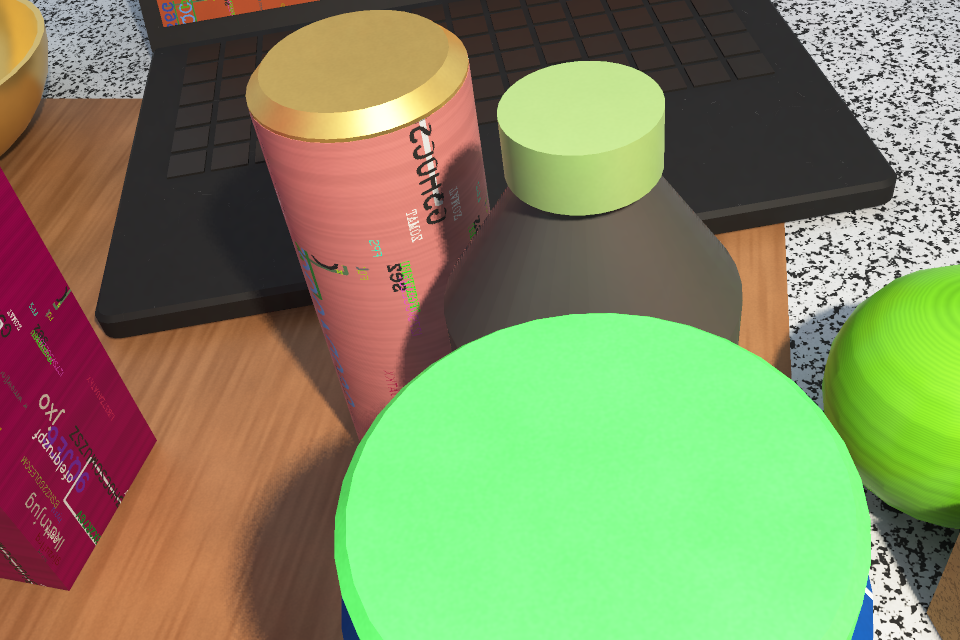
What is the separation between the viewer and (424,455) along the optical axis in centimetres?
13.7

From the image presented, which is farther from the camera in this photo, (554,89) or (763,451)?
(554,89)

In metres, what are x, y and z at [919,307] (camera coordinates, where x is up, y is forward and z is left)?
(0.003, 0.248, -0.111)

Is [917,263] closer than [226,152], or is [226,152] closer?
[917,263]

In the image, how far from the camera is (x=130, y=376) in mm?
353

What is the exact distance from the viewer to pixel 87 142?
1.536 ft

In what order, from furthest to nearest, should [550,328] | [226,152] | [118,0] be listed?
1. [118,0]
2. [226,152]
3. [550,328]

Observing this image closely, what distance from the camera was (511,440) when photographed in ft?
0.450

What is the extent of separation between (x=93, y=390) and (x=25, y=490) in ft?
0.121

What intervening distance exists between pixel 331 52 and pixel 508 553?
0.146 meters

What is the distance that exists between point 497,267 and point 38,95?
34.6 centimetres

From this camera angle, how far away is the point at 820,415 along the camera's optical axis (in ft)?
0.442

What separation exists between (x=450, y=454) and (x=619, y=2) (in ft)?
1.270

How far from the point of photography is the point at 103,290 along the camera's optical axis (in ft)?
1.215

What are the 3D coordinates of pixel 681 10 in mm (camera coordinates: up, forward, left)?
(146, 463, -95)

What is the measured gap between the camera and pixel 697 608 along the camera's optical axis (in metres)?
0.116

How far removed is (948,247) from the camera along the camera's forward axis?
350 millimetres
